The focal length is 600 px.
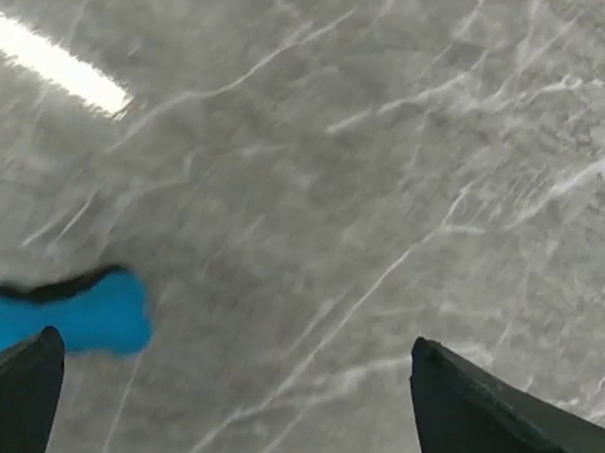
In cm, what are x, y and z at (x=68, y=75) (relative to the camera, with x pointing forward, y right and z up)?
(25.1, -9.9, 6.3)

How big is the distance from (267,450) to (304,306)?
0.263ft

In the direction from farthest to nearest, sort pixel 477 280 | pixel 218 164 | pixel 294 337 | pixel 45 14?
pixel 477 280 → pixel 294 337 → pixel 218 164 → pixel 45 14

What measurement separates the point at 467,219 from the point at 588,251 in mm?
91

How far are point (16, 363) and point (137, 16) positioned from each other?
186 millimetres

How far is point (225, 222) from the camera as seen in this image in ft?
0.934

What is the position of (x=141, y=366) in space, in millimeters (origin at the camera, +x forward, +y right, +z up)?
(278, -77, -67)

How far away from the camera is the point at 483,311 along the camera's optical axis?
34.7 centimetres

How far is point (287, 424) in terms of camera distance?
31.1cm

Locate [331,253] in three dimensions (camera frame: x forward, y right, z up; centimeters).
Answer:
(30.7, 1.4, -1.4)

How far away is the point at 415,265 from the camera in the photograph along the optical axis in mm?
326

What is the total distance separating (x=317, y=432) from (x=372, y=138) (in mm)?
158

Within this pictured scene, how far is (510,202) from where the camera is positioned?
34.3cm

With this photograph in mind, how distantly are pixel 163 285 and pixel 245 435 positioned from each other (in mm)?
92

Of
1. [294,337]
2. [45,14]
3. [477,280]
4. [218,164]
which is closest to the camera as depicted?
[45,14]

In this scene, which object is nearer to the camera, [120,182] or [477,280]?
[120,182]

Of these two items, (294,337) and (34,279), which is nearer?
(34,279)

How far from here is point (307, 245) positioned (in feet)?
0.989

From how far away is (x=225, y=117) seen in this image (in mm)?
279

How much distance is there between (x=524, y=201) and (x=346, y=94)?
124mm

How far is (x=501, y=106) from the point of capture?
332 mm

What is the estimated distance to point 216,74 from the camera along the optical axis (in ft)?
0.900

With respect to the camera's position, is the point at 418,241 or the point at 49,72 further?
the point at 418,241
